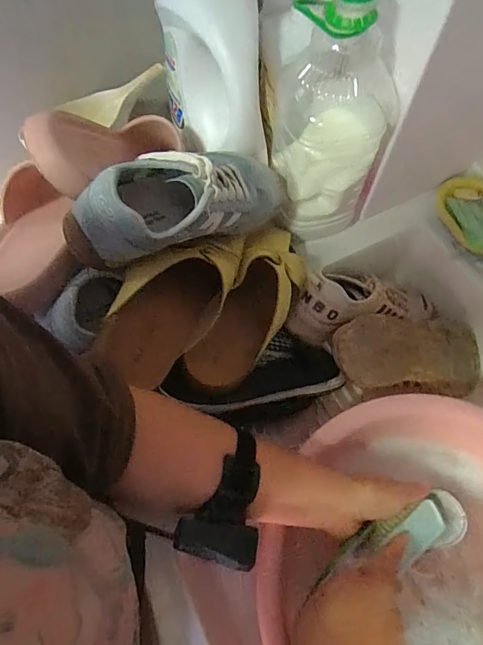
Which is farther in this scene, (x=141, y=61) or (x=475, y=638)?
(x=141, y=61)

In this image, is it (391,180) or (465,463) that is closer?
(465,463)

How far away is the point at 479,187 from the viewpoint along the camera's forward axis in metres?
0.59

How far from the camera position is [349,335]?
0.50 metres

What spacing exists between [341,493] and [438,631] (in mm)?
193

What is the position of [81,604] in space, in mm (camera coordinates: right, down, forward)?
(-81, 142, 205)

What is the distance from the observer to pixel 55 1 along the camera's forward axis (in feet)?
1.46

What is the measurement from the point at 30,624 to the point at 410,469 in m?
0.45

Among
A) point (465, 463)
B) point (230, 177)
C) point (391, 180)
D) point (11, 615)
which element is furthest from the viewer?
point (391, 180)

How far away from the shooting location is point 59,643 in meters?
0.19

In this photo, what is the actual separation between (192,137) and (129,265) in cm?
22.7

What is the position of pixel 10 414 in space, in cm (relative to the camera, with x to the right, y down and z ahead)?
(-14.0, 5.6, 24.9)

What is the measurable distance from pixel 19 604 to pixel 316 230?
513mm

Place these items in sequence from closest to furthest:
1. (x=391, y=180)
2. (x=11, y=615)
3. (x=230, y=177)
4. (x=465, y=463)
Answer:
1. (x=11, y=615)
2. (x=230, y=177)
3. (x=465, y=463)
4. (x=391, y=180)

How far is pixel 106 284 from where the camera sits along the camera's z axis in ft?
1.41

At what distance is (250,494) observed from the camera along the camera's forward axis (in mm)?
367

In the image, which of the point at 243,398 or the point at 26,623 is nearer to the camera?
the point at 26,623

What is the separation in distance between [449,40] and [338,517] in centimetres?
53.6

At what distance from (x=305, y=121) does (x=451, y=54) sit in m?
0.20

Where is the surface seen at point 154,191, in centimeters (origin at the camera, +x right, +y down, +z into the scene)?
(-8.6, -12.8, 40.1)

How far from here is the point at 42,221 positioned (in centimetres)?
45.6

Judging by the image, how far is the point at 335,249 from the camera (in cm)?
62.6

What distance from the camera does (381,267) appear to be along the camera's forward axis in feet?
2.13
